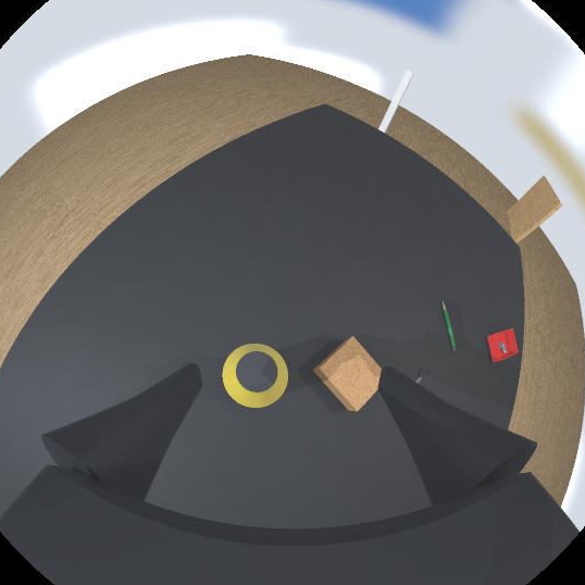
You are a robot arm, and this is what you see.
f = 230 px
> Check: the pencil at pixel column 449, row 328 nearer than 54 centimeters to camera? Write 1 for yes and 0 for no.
1
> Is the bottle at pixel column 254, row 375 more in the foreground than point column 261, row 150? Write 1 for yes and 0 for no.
1
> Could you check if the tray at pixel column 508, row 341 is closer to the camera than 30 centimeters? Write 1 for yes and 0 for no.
0
